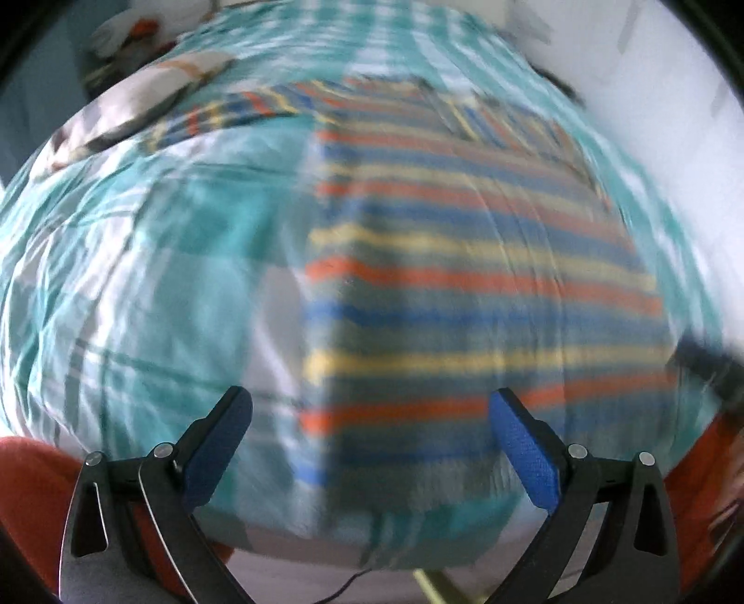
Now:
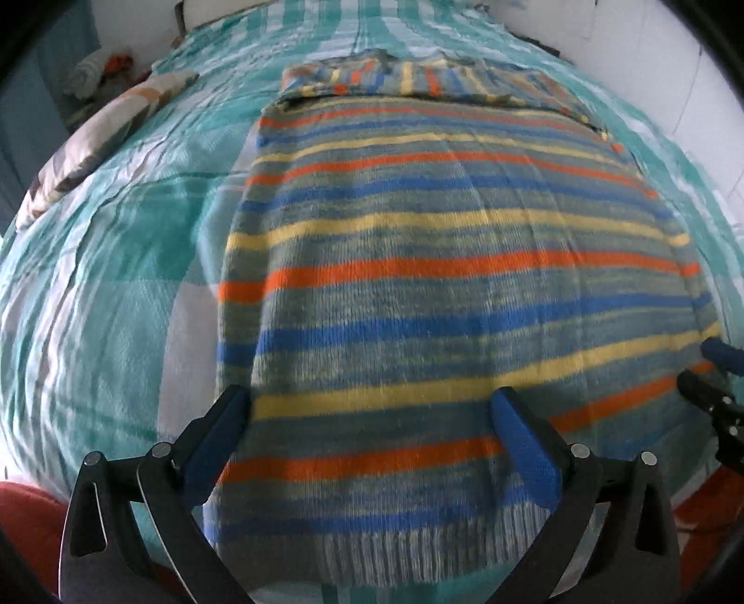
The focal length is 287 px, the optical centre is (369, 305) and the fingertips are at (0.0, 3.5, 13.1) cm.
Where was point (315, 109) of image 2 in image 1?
[368, 130]
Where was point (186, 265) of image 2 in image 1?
[271, 249]
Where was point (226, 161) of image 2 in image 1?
[291, 162]
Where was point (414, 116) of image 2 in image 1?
[449, 153]
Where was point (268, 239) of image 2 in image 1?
[342, 242]
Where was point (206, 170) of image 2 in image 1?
[273, 166]
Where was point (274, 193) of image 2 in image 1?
[343, 201]
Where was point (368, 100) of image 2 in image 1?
[411, 130]
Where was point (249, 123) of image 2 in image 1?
[308, 130]
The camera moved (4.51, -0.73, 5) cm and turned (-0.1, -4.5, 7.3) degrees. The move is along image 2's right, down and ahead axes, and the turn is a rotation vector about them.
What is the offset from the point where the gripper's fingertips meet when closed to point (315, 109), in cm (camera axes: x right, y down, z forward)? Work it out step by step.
Same point in image 1: (368, 130)
Lens distortion: too large to triangulate
Estimated depth ~ 21.1 cm
Right of the camera ~ -4.9 cm
Down from the camera ~ -17.7 cm
From the fingertips = (right, down, depth) - fingertips = (-4.9, -17.7, 21.1) - (0.0, 3.5, 13.1) = (-4.9, -21.2, 8.0) cm
Between the fingers? no
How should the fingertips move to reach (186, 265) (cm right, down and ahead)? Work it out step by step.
Same point in image 1: (271, 249)
Lens distortion: too large to triangulate
Estimated depth ~ 13.6 cm
Right of the camera ~ -10.3 cm
Down from the camera ~ -2.3 cm
From the fingertips = (right, down, depth) - fingertips = (-10.3, -2.3, 13.6) - (0.0, 3.5, 13.1) = (-10.3, -5.8, 0.5) cm
Between the fingers? no
